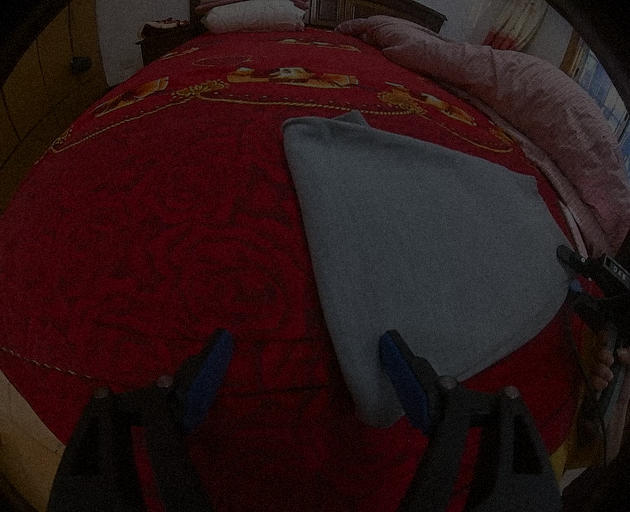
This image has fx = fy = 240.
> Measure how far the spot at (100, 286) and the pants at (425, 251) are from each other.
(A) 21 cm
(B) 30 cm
A
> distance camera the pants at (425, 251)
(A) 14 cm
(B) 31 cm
A
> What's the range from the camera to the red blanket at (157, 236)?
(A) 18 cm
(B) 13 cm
B
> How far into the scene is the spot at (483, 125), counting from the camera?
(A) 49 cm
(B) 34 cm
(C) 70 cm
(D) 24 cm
B
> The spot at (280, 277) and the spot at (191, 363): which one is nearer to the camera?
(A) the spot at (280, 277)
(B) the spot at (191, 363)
B
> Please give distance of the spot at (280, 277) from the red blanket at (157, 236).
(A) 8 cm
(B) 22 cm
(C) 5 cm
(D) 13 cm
A
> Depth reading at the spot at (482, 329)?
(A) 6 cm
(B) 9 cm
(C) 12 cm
C
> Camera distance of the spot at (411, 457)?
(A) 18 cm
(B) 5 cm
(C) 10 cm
C
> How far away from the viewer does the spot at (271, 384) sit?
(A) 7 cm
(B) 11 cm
B
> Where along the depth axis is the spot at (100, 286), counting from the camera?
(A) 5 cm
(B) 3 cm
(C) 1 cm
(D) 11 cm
D
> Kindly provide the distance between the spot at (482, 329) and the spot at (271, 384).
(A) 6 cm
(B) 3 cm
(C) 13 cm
C
